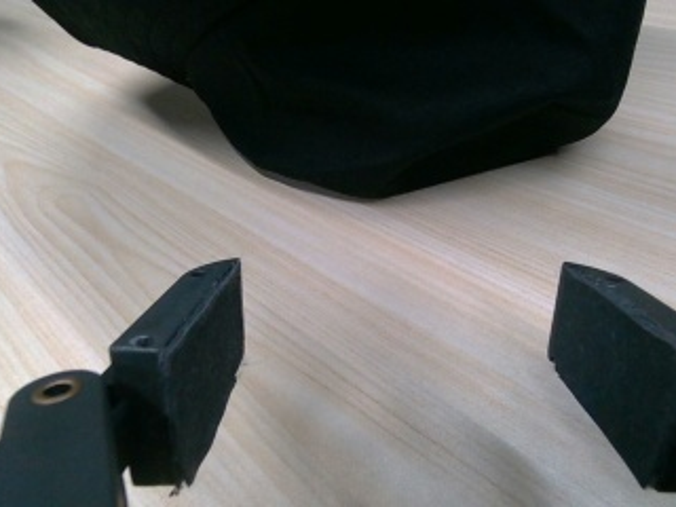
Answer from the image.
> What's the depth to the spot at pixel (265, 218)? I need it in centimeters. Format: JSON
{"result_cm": 18.9}
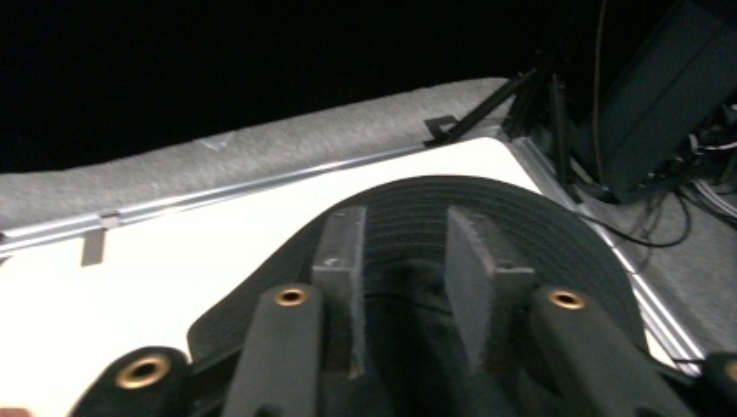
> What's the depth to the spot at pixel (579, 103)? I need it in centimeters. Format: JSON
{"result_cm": 125.8}
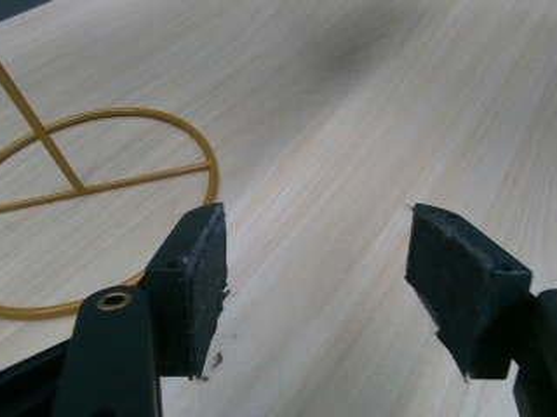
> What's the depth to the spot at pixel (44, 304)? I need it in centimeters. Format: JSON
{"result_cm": 18.8}
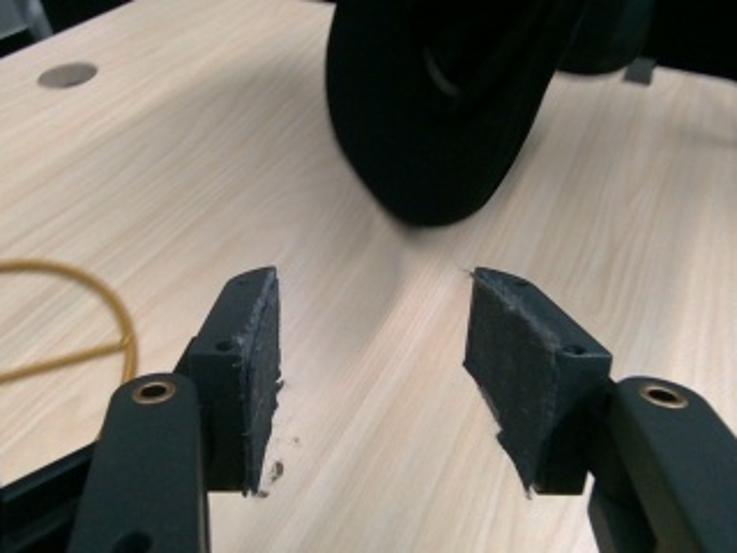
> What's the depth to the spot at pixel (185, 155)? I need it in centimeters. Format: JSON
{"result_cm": 33.8}
